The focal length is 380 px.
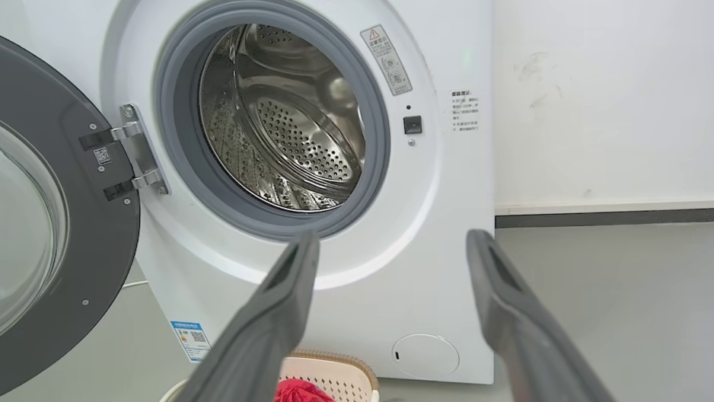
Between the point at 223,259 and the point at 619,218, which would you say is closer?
the point at 223,259

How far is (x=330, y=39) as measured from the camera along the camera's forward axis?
44.8 centimetres

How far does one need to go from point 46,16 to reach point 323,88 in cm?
48.4

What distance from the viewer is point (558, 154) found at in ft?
3.231

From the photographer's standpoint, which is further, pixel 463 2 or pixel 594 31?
pixel 594 31

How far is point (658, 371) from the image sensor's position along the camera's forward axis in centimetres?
59.6

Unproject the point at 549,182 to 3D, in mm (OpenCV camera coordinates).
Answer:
(542, -54, 1023)

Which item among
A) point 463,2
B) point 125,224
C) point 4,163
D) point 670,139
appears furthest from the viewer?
point 670,139

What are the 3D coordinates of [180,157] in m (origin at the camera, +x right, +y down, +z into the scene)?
(-0.264, -0.066, 0.586)

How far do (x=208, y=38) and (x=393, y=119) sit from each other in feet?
0.861

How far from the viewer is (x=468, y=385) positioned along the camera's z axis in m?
0.650

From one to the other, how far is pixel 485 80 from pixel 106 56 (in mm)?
497

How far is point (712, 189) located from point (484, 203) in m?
0.913

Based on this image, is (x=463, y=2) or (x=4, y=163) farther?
(x=4, y=163)

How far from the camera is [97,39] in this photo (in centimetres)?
51.6

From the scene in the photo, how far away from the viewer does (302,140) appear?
930 millimetres

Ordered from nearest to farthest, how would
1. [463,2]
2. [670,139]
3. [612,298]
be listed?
[463,2]
[612,298]
[670,139]

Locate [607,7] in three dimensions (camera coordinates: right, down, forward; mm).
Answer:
(572, -444, 822)

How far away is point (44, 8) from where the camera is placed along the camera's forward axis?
510 mm

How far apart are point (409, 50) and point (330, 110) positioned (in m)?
0.471

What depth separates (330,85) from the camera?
2.819ft

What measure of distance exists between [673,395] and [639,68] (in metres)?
0.727

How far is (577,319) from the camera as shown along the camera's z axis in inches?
29.10
